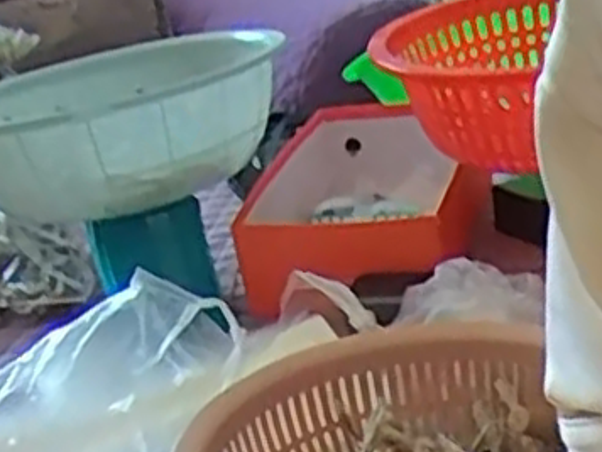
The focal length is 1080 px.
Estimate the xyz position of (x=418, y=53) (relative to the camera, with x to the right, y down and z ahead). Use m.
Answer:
(0.116, -0.170, 1.061)

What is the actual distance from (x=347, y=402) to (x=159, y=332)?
5.18 inches

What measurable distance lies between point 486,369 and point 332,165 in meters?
0.509

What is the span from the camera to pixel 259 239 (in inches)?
37.26

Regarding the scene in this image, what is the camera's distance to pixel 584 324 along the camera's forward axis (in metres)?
0.334

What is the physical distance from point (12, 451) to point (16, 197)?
260 mm

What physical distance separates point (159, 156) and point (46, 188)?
9.5 centimetres

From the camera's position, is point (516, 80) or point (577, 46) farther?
point (516, 80)

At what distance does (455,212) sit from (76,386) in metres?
0.374

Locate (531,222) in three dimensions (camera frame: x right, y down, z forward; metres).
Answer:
(0.227, -0.003, 1.056)

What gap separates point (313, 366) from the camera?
0.711m

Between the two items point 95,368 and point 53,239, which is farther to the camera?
point 53,239

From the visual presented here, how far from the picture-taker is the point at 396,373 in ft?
2.366

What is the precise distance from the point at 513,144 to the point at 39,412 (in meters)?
0.422

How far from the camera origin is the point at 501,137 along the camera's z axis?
876 millimetres

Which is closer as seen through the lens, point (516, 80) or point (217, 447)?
point (217, 447)

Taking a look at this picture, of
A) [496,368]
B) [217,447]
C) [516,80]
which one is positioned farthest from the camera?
[516,80]

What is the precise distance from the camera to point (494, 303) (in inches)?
28.84

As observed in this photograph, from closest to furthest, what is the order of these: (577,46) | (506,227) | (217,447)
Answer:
1. (577,46)
2. (217,447)
3. (506,227)

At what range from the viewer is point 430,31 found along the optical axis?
1.040m

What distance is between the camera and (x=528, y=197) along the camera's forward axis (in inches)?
41.84

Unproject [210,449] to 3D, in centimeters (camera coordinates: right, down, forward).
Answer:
(-5.2, 12.9, 62.4)

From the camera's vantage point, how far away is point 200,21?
72.35 inches
